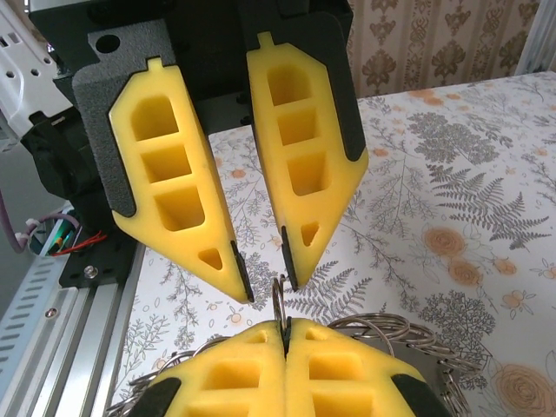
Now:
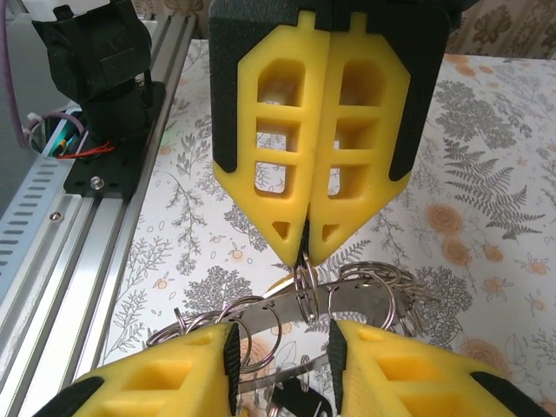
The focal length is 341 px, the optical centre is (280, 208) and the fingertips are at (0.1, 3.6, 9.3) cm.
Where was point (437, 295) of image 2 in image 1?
[455, 322]
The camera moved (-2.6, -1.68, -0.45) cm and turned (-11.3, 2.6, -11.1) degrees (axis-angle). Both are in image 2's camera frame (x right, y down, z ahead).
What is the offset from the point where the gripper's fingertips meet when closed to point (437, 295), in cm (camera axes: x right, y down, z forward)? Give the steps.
In image 1: (455, 322)
Lens distortion: small
Without the rotation = (455, 322) rotated by (11.3, -2.6, 11.1) degrees = (411, 277)
Disparity in x = 411 − 437 = -26 px
Pixels from centre = 411 − 280 = 131 px
Depth = (focal length × move right − pixels from centre × move ahead) ÷ disparity = (341 × (-2.6) − 131 × (-0.45)) ÷ (-26) = (-886.6 − (-58.95)) ÷ (-26) = -827.65 ÷ (-26) = 31.8 cm
Right of the camera ≈ 14.8 cm
Down from the camera ≈ 8.3 cm
From the fingertips = (right, down, depth) − fingertips = (14.8, 8.3, 31.8) − (0.1, 3.6, 9.3) = (14.7, 4.7, 22.5) cm
Would the fingertips close on that exact spot? no
